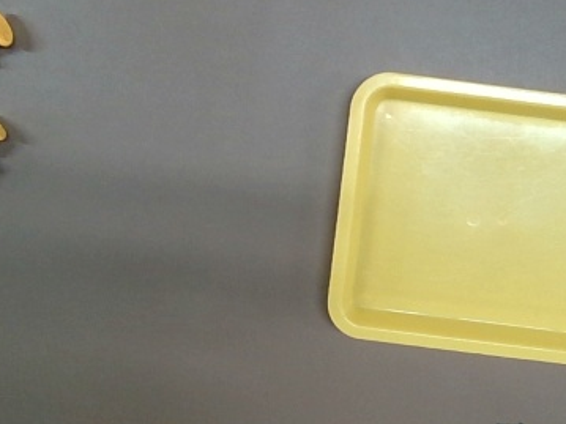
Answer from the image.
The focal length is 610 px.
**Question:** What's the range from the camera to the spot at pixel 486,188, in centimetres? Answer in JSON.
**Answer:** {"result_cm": 59.4}

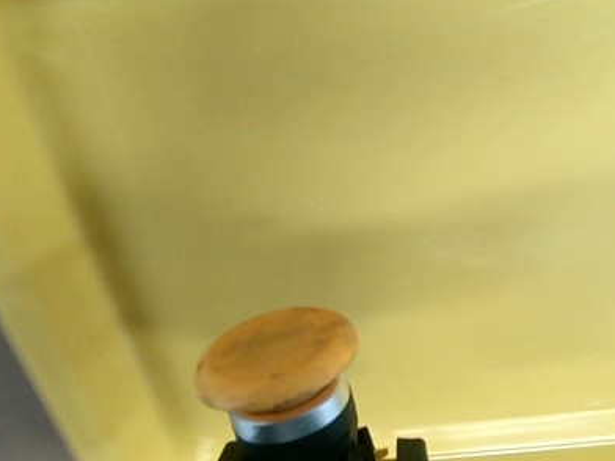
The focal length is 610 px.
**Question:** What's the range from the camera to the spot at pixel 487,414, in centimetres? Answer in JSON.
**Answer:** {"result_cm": 26.0}

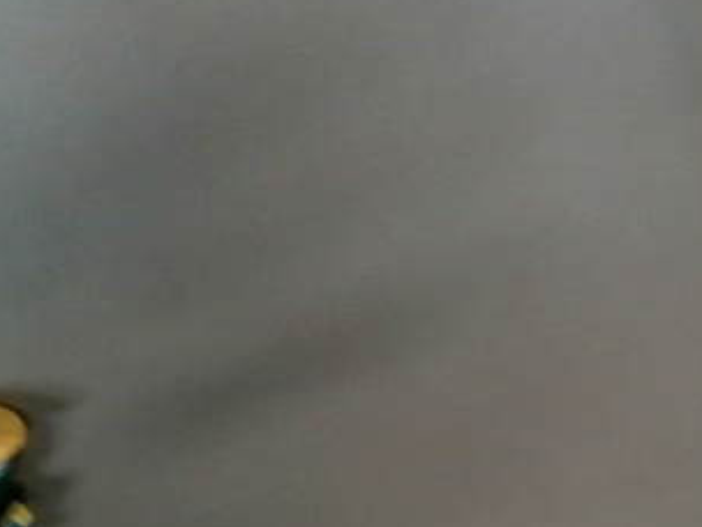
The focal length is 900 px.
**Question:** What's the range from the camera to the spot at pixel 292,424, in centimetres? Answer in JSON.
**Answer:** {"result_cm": 39.1}

